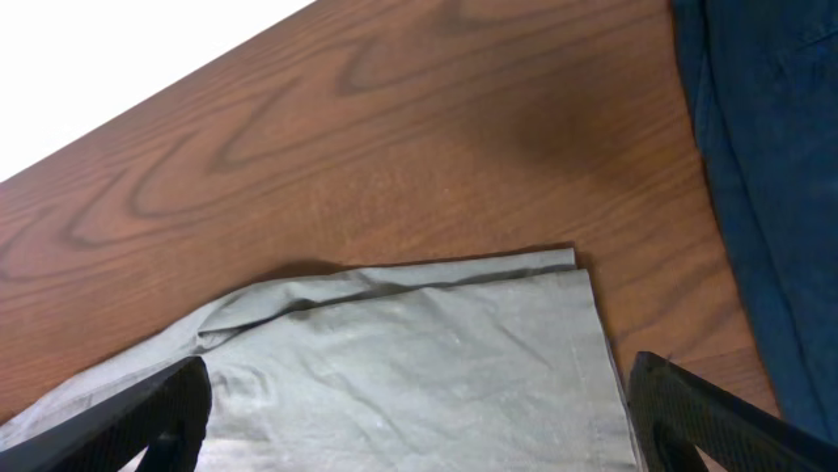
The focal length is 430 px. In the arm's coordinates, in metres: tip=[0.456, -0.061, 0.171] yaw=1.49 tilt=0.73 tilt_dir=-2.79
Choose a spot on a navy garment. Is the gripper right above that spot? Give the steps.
Navy garment: pixel (757, 45)
Spot straight below the gripper: (517, 352)
Gap right in the image ≈ 0.141 m
Gap up in the image ≈ 0.169 m
Image right, in the arm's axes = (cos(yaw), sin(yaw)) = (cos(1.49), sin(1.49)) = (0.081, 0.997)
Image up, in the arm's axes = (-sin(yaw), cos(yaw)) = (-0.997, 0.081)
Move = gap right × image right + gap up × image up = 0.141 × (0.081, 0.997) + 0.169 × (-0.997, 0.081) = (-0.157, 0.154) m
Target = tip + move = (0.456, -0.061) + (-0.157, 0.154) = (0.299, 0.093) m
Distance to move = √((-0.157)² + 0.154²) = 0.220 m
Lined up (within 0.02 m)? 0.220 ≥ 0.02, so no
